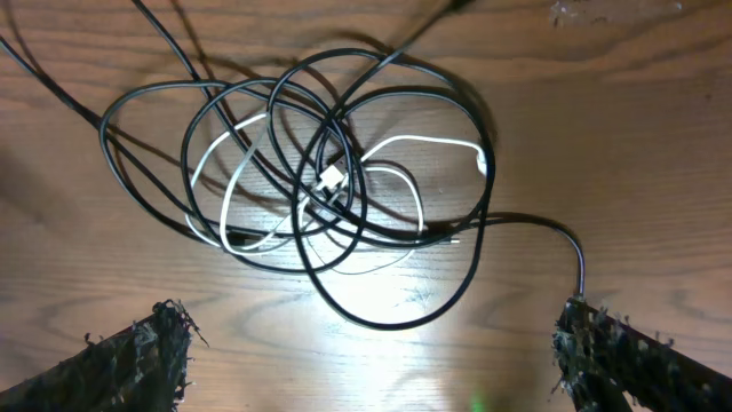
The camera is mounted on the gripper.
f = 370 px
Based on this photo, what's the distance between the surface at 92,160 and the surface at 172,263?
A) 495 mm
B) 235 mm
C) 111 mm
C)
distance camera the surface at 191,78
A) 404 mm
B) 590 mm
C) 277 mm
C)
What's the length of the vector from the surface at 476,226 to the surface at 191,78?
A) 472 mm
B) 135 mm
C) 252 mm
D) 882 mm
C)
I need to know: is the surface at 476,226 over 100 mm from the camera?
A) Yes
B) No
A)
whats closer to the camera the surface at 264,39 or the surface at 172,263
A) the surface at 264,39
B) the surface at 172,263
A)
